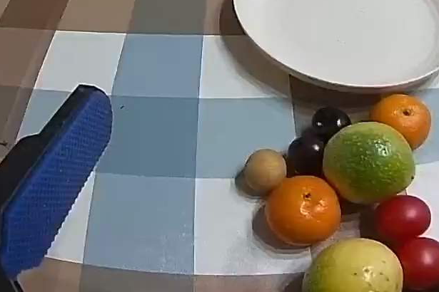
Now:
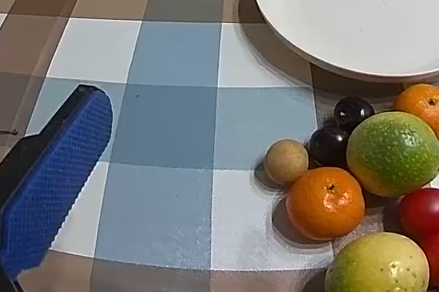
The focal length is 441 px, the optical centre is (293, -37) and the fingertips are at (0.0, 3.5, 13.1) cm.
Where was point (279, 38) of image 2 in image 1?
[258, 50]
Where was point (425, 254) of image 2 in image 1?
[399, 259]
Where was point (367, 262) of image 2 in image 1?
[341, 266]
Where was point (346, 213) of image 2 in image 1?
[322, 219]
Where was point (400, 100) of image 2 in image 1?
[375, 110]
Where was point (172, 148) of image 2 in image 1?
[157, 157]
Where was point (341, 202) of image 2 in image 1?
[317, 209]
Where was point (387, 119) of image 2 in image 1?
[361, 129]
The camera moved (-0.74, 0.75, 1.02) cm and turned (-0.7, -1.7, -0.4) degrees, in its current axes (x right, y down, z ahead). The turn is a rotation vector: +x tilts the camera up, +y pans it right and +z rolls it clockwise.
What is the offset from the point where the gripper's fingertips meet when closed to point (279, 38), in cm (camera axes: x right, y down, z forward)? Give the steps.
Same point in image 1: (258, 50)
Lens distortion: small
Corrected for the turn = (258, 50) rotated by (0.7, 1.7, 0.4) degrees = (271, 44)
Parallax in x = 271 − 279 = -8 px, too small to triangulate
Depth ≈ 36.1 cm
Right of the camera = (x − centre x) × depth / focal length = (279 − 293) × 36.1 / 441 = -1.1 cm
Down from the camera = (y − centre y) × depth / focal length = (38 − (-37)) × 36.1 / 441 = 6.1 cm
Offset = (right, down, depth) − fingertips = (-1.1, 6.1, 36.1) − (0.0, 3.5, 13.1) = (-1.1, 2.6, 23.0) cm
Would the fingertips close on that exact spot? no
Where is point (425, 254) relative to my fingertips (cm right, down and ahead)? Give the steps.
Same point in image 1: (399, 259)
Lens distortion: too large to triangulate
Depth ≈ 21.1 cm
Right of the camera ≈ 7.9 cm
Down from the camera ≈ 17.3 cm
Offset = (right, down, depth) − fingertips = (7.9, 17.3, 21.1) − (0.0, 3.5, 13.1) = (7.9, 13.8, 8.0) cm
Would the fingertips close on that exact spot? no
